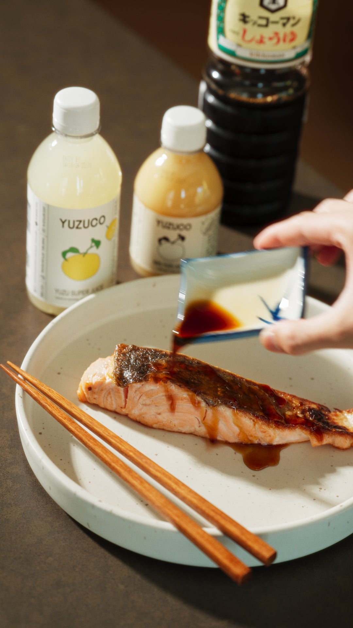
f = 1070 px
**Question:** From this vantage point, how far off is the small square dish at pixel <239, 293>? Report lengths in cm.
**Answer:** Approximately 67.9 centimetres.

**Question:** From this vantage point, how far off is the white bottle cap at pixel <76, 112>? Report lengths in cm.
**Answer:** Approximately 67.2 centimetres.

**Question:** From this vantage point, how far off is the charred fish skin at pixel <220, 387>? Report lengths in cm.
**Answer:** Approximately 67.9 centimetres.

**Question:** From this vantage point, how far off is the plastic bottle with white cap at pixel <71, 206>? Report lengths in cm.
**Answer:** Approximately 69.9 centimetres.

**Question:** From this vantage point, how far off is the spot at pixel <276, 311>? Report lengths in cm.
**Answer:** Approximately 67.2 centimetres.

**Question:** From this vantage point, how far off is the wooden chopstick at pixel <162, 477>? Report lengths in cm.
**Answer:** Approximately 61.2 centimetres.

